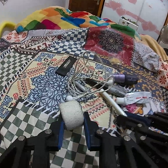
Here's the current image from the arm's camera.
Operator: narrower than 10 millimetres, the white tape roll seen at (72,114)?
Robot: no
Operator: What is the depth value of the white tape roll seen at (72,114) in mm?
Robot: 99
